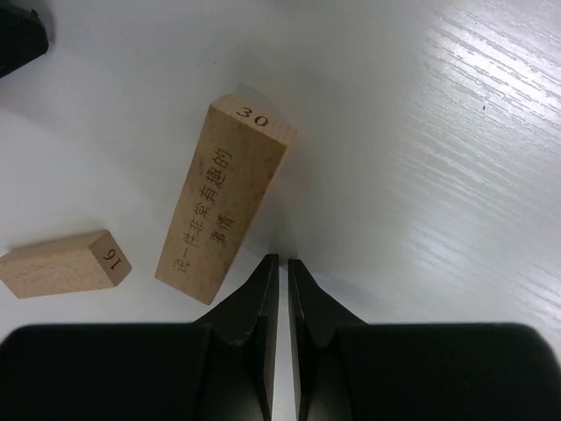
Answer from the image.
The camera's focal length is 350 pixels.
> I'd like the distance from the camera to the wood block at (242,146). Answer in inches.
3.9 in.
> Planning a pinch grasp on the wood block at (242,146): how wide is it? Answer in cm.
2.4 cm.
